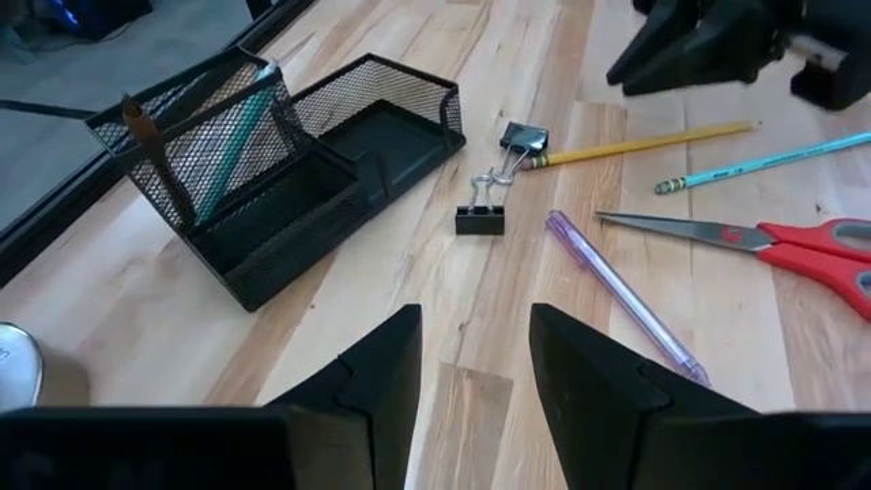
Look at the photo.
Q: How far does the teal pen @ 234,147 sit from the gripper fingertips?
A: Roughly 221 mm
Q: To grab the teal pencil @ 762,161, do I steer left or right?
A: Right
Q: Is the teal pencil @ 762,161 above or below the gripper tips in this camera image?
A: Above
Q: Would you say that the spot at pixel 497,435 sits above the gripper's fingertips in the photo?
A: No
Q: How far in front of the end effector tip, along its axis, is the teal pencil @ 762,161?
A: Roughly 215 mm
